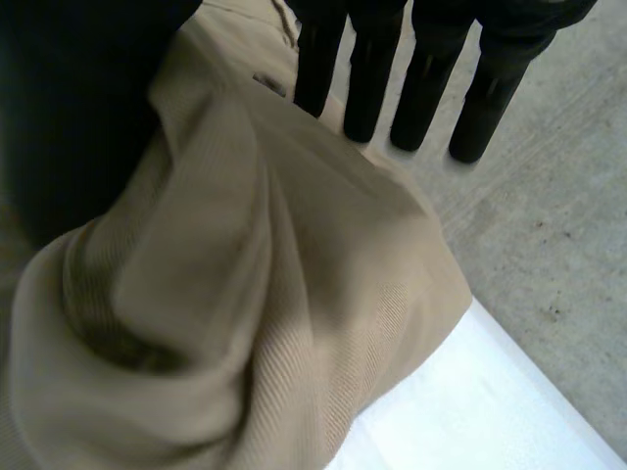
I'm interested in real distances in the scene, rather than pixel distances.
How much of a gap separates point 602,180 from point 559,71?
18.7cm

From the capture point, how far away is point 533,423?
1.073 feet

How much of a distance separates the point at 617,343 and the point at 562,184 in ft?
0.789

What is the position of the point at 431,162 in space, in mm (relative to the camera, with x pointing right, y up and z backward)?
(220, 127, -699)

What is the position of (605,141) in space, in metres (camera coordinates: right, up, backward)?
(0.441, 0.135, -0.569)

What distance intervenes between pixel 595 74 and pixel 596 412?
0.500 meters

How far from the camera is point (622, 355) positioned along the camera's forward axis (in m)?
0.537

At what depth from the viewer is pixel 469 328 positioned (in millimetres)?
412

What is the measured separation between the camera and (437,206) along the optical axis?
2.251ft

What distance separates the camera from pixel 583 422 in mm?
522

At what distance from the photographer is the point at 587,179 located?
1.891 feet

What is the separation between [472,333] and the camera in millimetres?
404

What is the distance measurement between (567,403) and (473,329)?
253 mm

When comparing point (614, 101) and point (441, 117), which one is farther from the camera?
point (441, 117)

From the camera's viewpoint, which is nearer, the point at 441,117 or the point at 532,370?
the point at 532,370

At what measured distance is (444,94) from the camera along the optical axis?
2.278 ft

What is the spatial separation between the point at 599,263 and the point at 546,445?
366 mm

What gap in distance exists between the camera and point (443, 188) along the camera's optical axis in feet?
2.245

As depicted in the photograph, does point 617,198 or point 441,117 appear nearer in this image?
point 617,198

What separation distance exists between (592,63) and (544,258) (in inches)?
12.19

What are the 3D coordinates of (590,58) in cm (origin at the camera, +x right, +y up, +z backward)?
(43.2, 26.8, -58.9)
